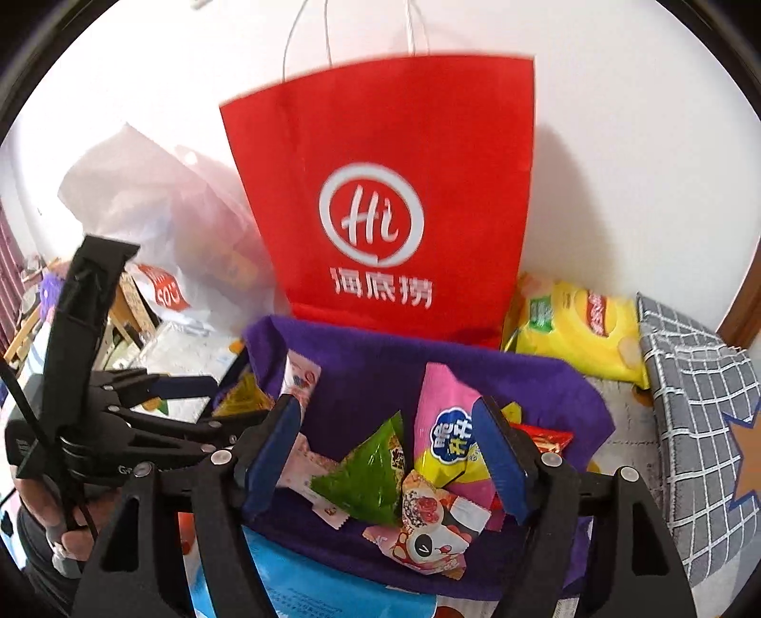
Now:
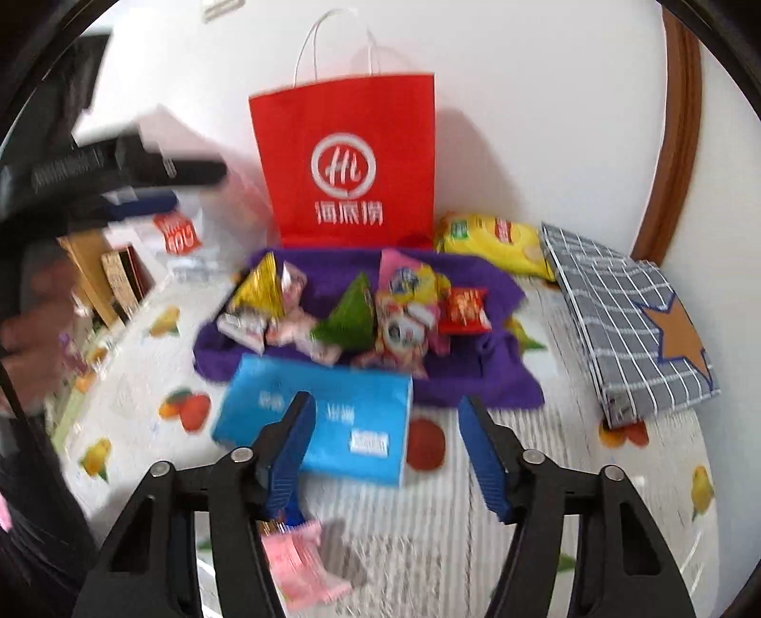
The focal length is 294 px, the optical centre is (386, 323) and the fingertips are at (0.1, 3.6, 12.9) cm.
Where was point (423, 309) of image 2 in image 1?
[474, 504]
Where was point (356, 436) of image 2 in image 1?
out of view
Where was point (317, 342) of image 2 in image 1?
[320, 498]
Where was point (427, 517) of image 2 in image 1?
out of view
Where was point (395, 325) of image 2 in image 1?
[426, 535]
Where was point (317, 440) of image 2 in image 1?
out of view
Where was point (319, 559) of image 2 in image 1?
out of view
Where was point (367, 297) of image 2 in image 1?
[396, 456]
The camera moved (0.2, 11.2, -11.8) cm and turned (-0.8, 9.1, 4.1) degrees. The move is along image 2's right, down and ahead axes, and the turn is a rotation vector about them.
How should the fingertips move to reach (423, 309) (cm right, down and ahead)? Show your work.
Match in image 1: (474, 504)
Lens distortion: too large to triangulate
Depth by eye ~ 26.5 cm
Right of the camera = (x - centre x) * depth / focal length = (423 - 386) * 26.5 / 294 = 3.3 cm
Down from the camera = (y - centre y) * depth / focal length = (309 - 323) * 26.5 / 294 = -1.3 cm
From the fingertips = (right, down, depth) - fingertips = (3.3, -1.3, 26.5) - (0.1, 3.6, 12.9) = (3.2, -4.9, 13.6) cm
Between the fingers? no
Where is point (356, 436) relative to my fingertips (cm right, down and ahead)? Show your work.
Match in image 1: out of view, so can't triangulate
Depth by eye ~ 19.0 cm
Right of the camera ~ -2.1 cm
Down from the camera ~ 7.8 cm
From the fingertips = (right, down, depth) - fingertips = (-2.1, 7.8, 19.0) - (0.1, 3.6, 12.9) = (-2.2, 4.2, 6.1) cm
Between the fingers? no
